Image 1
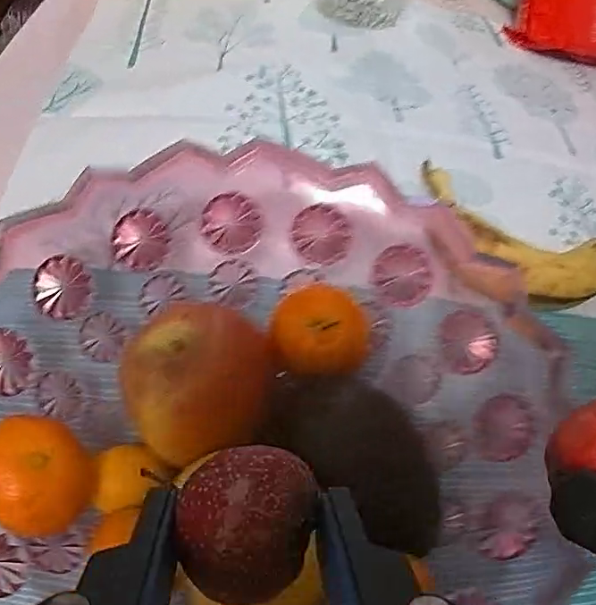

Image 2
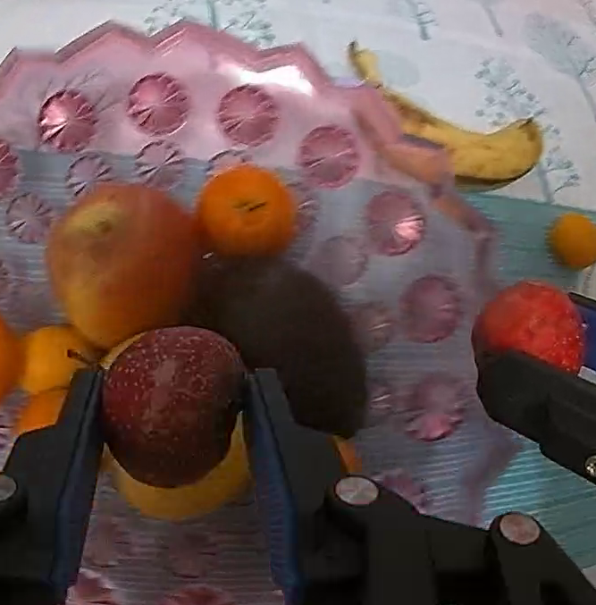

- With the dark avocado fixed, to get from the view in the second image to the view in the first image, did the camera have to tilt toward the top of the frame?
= yes
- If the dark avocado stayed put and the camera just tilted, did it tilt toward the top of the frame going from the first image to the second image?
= no
